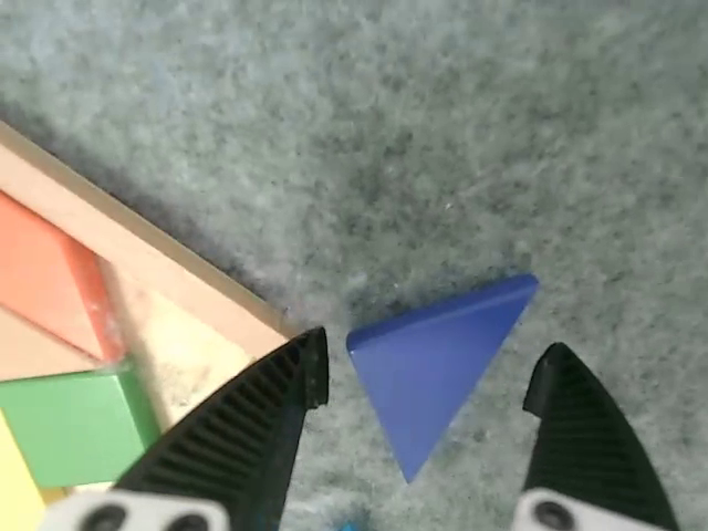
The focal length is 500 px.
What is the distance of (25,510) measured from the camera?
15.0 centimetres

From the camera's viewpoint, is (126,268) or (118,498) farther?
(126,268)

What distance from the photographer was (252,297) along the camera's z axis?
126 mm

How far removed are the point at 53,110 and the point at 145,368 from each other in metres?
0.068

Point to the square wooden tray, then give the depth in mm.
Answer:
(167, 260), 116 mm

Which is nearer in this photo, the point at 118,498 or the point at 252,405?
the point at 118,498

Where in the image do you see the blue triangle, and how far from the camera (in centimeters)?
(431,372), 12.7 centimeters

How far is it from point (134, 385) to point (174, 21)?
0.296 feet

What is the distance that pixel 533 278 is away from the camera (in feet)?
0.394

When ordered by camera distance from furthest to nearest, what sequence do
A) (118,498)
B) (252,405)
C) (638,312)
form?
(638,312), (252,405), (118,498)

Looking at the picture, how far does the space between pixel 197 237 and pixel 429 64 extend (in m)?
0.067

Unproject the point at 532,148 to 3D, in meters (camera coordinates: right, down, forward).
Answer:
(0.041, -0.025, 0.112)

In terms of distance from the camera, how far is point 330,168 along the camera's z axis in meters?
0.115

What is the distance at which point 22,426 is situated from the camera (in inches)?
5.28

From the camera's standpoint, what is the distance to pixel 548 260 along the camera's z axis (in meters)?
0.122

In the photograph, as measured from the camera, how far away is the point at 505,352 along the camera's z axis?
13.0 centimetres

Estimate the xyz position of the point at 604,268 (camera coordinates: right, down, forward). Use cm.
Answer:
(6.2, 0.2, 12.3)

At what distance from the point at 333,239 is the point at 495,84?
0.049 meters

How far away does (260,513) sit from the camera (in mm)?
82
